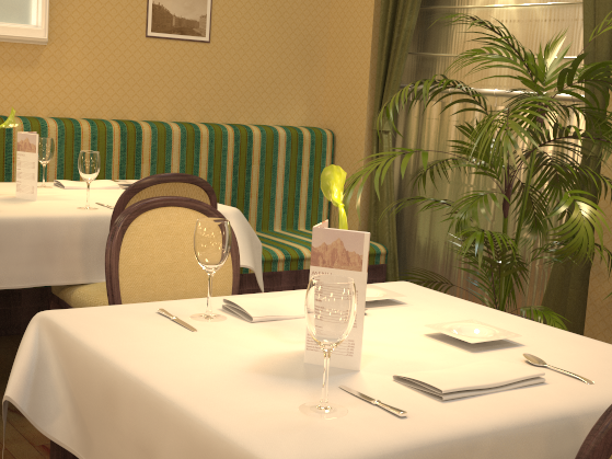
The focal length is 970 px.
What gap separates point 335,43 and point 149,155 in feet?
5.16

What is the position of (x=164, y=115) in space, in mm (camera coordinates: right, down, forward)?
(-865, -698, 5940)

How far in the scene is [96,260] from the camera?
12.4 ft

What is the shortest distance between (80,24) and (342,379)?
420 cm

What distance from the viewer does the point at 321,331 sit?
1606mm

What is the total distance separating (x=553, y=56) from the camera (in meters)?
4.19

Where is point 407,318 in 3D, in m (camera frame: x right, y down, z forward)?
(0.25, 0.22, 2.37)

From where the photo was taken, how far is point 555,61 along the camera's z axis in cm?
419

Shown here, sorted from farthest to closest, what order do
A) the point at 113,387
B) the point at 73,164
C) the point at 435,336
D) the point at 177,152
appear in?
the point at 177,152, the point at 73,164, the point at 435,336, the point at 113,387

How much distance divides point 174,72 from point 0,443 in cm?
306

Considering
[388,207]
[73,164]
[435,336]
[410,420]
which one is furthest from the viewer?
[73,164]

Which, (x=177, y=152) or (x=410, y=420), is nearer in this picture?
(x=410, y=420)

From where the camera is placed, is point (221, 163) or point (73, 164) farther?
point (221, 163)

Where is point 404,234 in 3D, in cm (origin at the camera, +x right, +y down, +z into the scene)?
(63, 3, 624)

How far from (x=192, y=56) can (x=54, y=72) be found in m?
0.89

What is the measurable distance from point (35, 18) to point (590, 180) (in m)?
3.12

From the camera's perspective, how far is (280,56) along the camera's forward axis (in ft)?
20.8

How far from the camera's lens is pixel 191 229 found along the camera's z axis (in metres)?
2.86

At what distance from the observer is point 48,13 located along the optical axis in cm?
537

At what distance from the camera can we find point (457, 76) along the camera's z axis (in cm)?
587

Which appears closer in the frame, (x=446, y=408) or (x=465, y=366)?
(x=446, y=408)

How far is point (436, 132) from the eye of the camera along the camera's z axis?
598cm

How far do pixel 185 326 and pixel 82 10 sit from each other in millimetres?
3834
